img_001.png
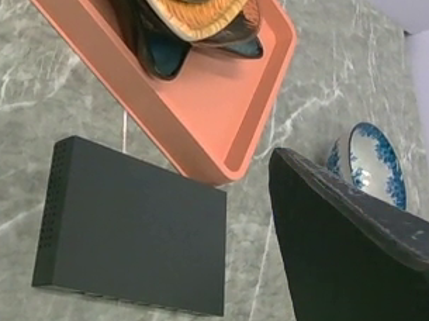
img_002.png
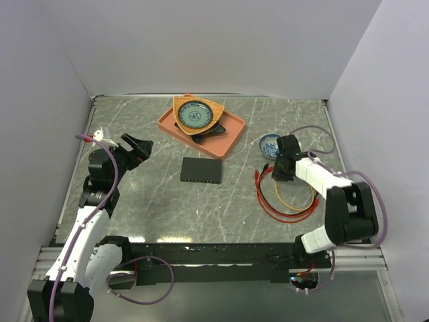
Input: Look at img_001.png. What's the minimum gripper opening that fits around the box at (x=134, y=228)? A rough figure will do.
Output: 10 centimetres.
